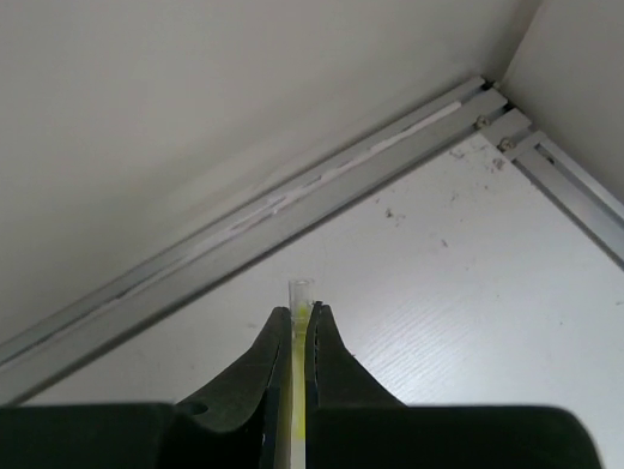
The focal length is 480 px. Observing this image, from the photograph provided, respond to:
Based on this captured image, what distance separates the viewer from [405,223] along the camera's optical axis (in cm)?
35.2

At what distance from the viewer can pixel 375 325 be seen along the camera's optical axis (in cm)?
31.3

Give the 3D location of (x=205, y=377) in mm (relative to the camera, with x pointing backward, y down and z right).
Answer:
(-297, 90, -67)

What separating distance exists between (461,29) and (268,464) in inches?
14.76

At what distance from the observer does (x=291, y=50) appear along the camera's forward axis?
26.8cm

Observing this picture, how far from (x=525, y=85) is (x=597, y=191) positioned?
0.374 ft

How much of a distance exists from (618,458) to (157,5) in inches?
13.64

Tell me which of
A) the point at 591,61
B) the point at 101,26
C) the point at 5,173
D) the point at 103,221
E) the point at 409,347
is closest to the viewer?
the point at 101,26

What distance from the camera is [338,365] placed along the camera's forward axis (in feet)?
0.308

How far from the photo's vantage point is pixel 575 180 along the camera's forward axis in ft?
1.296

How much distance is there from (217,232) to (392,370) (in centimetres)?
16.1

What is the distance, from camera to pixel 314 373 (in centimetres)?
9.0

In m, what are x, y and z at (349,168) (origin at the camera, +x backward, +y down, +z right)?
(-0.387, -0.053, 0.030)

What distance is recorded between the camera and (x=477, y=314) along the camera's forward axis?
0.317 m

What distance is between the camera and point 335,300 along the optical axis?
0.322m

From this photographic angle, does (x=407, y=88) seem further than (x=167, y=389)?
Yes

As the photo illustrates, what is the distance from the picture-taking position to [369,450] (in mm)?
31

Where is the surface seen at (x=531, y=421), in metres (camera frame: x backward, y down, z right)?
(-0.032, 0.013, 0.015)

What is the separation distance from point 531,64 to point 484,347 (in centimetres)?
25.6

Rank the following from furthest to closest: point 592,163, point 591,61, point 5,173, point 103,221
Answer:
point 592,163
point 591,61
point 103,221
point 5,173

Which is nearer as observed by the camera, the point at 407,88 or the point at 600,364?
the point at 600,364

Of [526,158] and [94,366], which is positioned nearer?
[94,366]

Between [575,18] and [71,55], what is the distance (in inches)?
13.66
